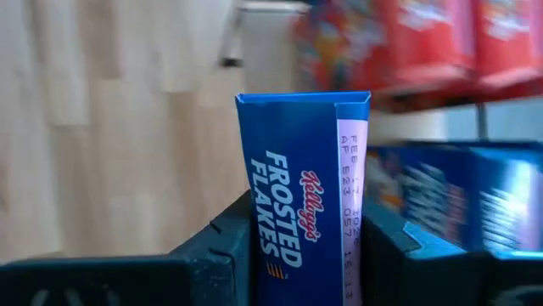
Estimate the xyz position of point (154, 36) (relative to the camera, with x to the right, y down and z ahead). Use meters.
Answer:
(-0.148, -0.143, 0.334)

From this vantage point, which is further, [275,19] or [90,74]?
[90,74]

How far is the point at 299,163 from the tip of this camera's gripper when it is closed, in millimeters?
46

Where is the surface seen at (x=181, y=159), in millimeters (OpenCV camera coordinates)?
(-119, 7, 348)

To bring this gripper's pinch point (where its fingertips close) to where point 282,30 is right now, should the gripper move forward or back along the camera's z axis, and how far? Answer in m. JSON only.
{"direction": "forward", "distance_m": 0.114}

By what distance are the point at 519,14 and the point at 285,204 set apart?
160mm

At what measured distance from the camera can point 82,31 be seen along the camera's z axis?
0.314 meters

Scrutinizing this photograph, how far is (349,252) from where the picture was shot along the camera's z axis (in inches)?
2.87

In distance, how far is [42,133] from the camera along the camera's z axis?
0.308 m

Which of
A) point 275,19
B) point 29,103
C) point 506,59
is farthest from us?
point 29,103

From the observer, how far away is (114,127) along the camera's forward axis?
32.7 cm

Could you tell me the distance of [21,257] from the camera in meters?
0.307

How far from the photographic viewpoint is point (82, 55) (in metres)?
0.315

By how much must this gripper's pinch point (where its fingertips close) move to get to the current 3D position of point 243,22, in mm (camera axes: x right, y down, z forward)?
(-37, -124, 111)

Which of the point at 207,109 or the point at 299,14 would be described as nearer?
the point at 299,14

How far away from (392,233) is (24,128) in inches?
15.39

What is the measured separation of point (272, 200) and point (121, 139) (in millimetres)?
319

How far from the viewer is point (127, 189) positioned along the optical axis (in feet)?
1.092

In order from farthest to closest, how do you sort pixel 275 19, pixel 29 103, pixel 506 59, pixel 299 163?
1. pixel 29 103
2. pixel 275 19
3. pixel 506 59
4. pixel 299 163

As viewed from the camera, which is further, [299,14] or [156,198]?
[156,198]

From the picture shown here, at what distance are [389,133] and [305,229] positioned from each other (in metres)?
0.210

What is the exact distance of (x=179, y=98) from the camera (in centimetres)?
34.5

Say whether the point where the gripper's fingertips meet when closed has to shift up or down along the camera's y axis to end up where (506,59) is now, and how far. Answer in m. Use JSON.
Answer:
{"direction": "up", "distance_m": 0.066}

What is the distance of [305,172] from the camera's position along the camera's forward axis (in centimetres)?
6.7

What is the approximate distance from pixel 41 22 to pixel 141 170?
7.65 inches

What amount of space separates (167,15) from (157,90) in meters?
0.093

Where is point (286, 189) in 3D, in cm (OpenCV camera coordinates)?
(0.3, 0.9, 6.9)
